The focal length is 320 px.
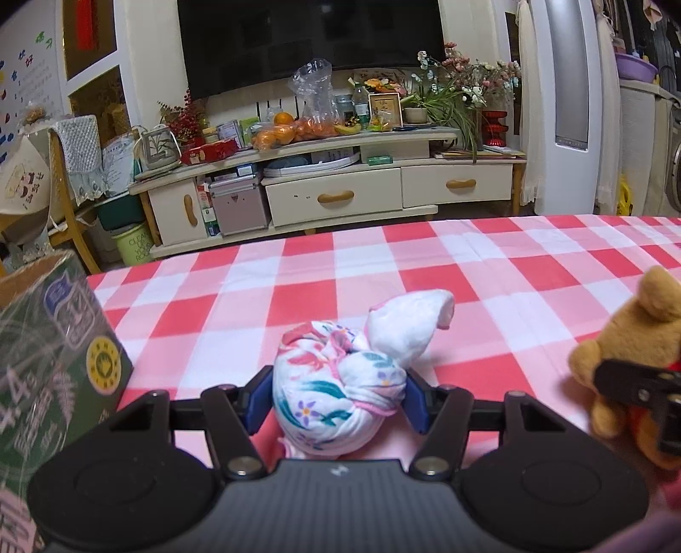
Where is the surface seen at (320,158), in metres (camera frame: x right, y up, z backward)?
(-0.069, 0.502, -1.096)

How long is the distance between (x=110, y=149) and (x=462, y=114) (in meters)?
1.57

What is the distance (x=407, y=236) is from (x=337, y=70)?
3.748 feet

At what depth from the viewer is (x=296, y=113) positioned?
1178 millimetres

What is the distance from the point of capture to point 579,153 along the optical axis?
90.1cm

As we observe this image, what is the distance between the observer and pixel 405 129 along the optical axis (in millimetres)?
1036

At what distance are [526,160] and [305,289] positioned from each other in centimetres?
127.1

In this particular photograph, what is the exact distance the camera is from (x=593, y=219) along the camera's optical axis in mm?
296

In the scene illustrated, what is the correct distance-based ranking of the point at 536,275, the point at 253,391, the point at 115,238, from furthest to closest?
the point at 115,238
the point at 536,275
the point at 253,391

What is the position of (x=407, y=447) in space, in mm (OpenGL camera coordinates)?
(31, -70, -130)

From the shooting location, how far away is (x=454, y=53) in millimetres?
1004

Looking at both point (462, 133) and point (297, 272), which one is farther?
point (462, 133)

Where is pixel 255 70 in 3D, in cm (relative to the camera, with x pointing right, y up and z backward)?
(-33.7, 90.4, -101.9)

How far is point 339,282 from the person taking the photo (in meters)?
0.25

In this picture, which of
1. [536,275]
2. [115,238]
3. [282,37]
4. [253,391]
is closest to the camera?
[253,391]

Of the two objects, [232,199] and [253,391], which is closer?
[253,391]

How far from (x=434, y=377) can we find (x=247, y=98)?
4.511 ft

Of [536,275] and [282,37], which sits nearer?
[536,275]

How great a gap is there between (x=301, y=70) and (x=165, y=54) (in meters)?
0.69

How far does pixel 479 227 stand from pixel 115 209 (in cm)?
141.4

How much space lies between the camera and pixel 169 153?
108.2 centimetres

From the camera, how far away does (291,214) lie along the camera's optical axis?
1.13 meters

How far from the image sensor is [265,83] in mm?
1095
